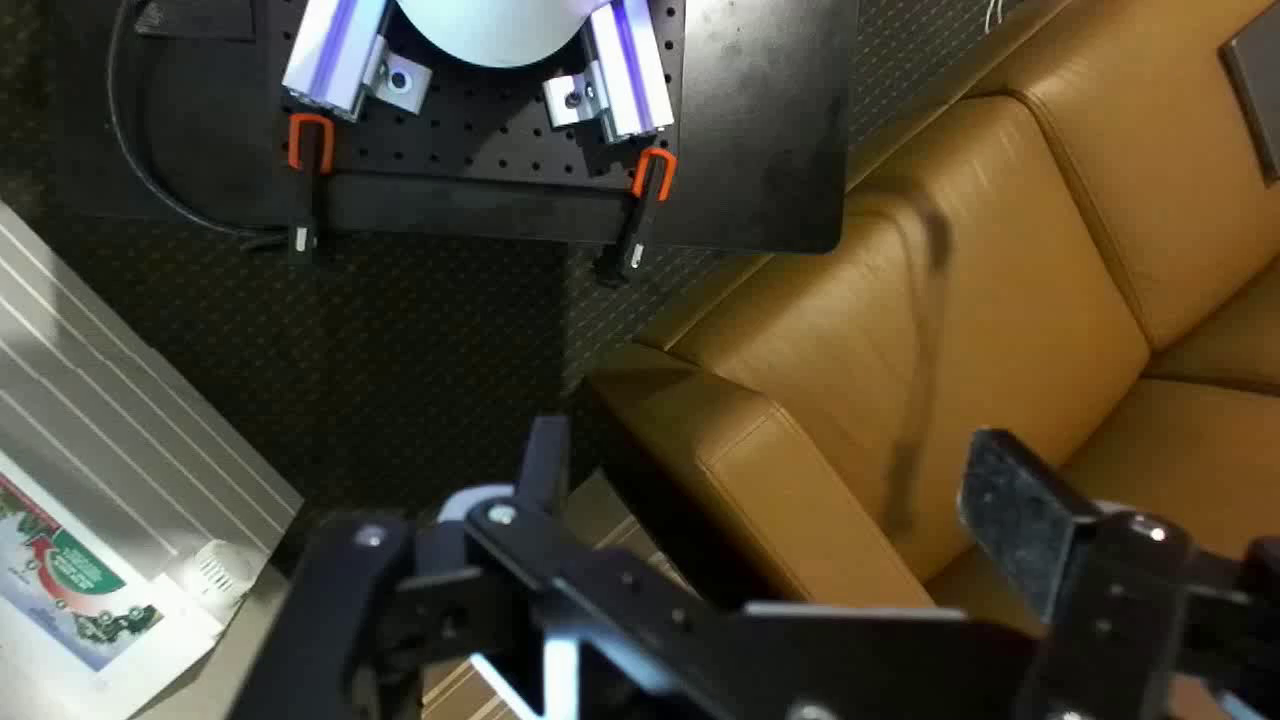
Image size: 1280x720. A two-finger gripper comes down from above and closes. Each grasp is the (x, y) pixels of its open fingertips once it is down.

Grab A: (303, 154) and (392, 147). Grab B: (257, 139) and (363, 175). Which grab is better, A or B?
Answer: B

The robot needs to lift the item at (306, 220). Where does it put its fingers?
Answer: [[284, 186], [336, 194]]

